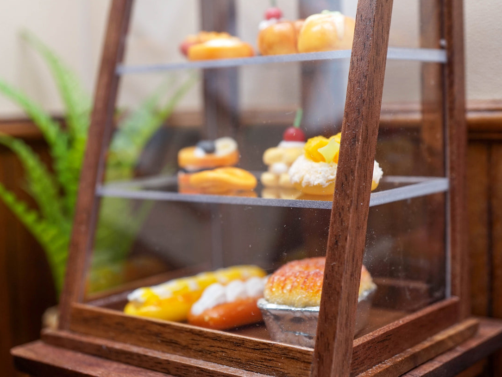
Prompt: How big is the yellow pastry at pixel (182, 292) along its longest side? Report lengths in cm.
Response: 2.8 cm.

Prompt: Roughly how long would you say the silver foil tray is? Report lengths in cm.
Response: 1.8 cm.

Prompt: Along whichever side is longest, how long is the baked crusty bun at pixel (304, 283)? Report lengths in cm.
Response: 1.8 cm.

